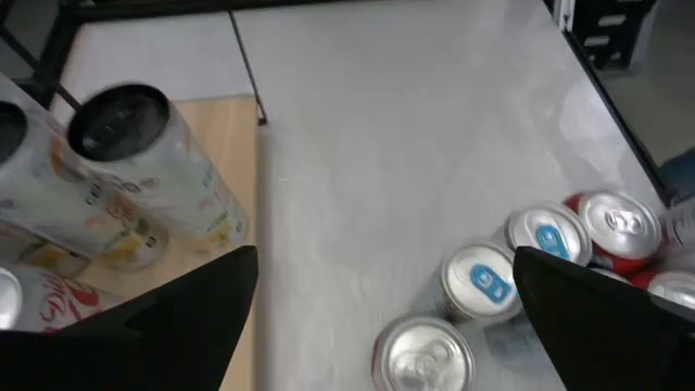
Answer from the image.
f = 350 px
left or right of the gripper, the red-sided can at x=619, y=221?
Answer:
right
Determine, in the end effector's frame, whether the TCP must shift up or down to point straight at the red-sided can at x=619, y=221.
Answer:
down
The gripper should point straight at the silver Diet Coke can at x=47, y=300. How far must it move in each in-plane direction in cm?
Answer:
left by 17.7 cm and down by 6.2 cm
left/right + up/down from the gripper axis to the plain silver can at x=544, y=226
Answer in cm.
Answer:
right by 12.0 cm and down by 4.2 cm
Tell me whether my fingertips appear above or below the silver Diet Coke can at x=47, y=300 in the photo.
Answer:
above
